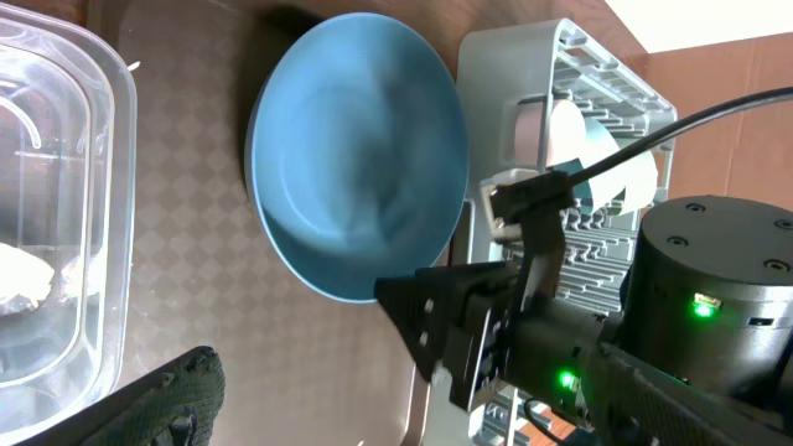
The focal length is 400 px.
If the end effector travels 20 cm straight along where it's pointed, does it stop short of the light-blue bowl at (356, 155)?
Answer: Yes.
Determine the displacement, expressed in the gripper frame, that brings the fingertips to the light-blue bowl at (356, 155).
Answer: Shift 3.5 cm left, 2.4 cm down and 25.4 cm forward.
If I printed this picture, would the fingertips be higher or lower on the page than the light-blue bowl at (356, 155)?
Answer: In the picture, the fingertips appear lower than the light-blue bowl at (356, 155).
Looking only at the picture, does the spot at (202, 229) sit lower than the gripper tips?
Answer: No.
